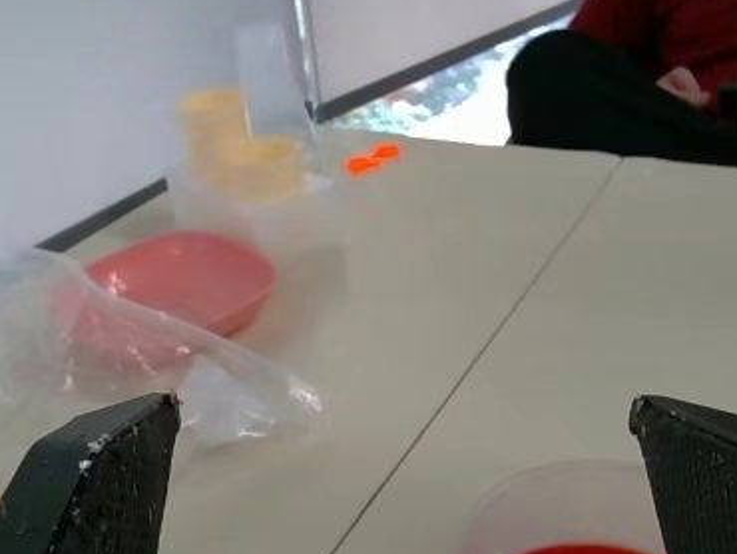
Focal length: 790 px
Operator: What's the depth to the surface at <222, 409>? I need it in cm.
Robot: It's about 41.4 cm away.
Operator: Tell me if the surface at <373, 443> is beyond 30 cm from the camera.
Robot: yes
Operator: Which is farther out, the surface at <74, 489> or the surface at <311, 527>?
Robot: Probably the surface at <311, 527>.
